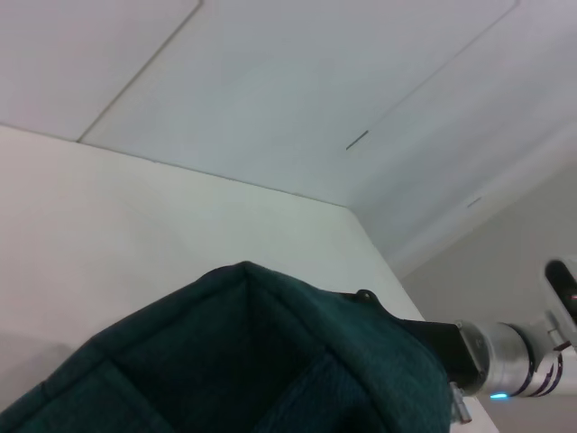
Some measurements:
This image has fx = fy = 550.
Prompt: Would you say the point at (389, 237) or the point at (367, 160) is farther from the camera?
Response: The point at (389, 237)

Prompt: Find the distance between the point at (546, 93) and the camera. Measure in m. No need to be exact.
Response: Roughly 1.0 metres

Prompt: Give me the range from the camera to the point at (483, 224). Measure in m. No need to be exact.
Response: Roughly 1.7 metres

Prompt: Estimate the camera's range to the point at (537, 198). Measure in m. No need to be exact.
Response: Roughly 1.6 metres

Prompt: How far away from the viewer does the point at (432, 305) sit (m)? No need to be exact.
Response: Roughly 1.7 metres

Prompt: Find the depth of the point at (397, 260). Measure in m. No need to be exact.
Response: Roughly 1.5 metres

